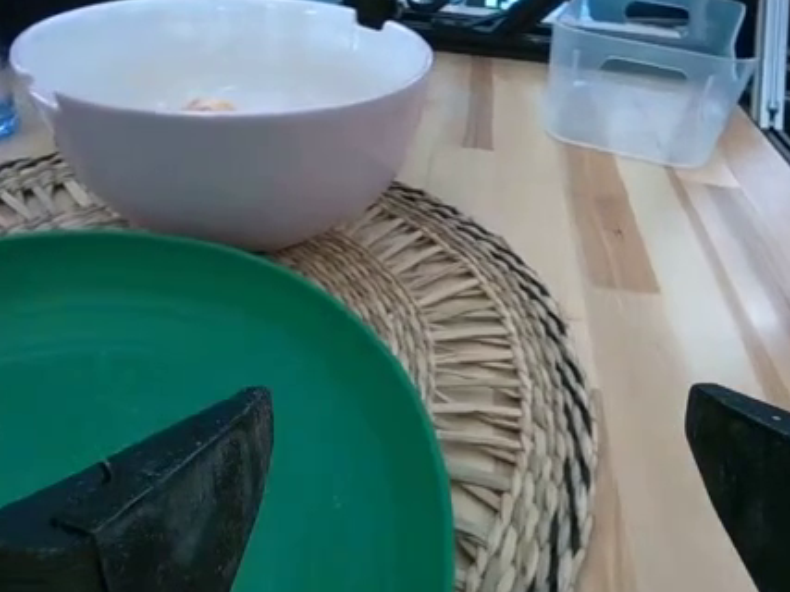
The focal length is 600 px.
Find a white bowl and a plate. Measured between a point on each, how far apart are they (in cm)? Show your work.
White bowl: at (246, 176), depth ≈ 23.4 cm
Plate: at (28, 346), depth ≈ 23.0 cm
Offset in the image plane ≈ 10.7 cm
Depth offset = 23.4 - 23.0 = 0.4 cm
Total distance = sqrt(offset in the image plane^2 + depth offset^2) = sqrt(10.7^2 + 0.4^2) = 10.7 cm
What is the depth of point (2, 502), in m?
0.188
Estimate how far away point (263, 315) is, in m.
0.239
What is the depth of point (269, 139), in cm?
22.4
